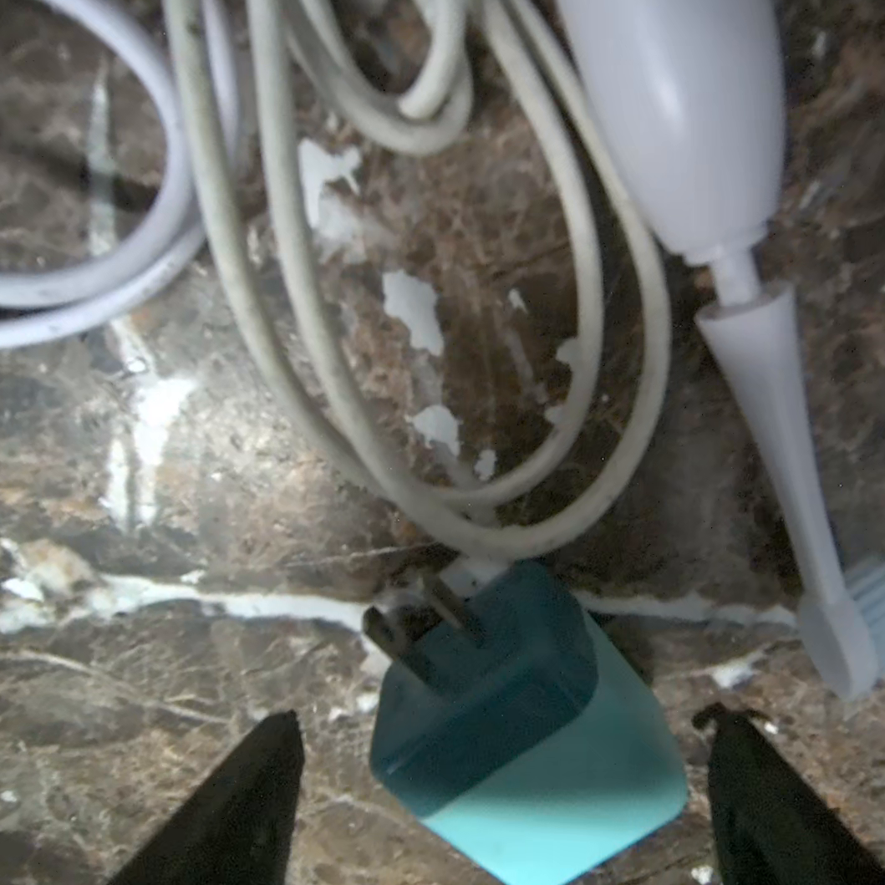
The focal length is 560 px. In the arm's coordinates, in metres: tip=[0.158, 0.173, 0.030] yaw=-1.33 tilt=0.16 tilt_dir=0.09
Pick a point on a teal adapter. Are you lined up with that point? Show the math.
Teal adapter: pixel (521, 740)
Going straight down, the gripper lands at: (502, 742)
Offset right in the image ~ 0.003 m
Offset up in the image ~ 0.003 m
Image right, in the arm's axes = (cos(yaw), sin(yaw)) = (cos(-1.33), sin(-1.33)) = (0.238, -0.971)
Image up, in the arm's axes = (-sin(yaw), cos(yaw)) = (0.971, 0.238)
Move = offset right * image right + offset up * image up = 0.003 * (0.238, -0.971) + 0.003 * (0.971, 0.238) = (0.004, -0.002) m
New position = tip + move = (0.158, 0.173) + (0.004, -0.002) = (0.162, 0.171) m
Distance to move = sqrt(0.004**2 + (-0.002)**2) = 0.004 m
Lined up (within 0.02 m)? 0.004 < 0.02, so yes
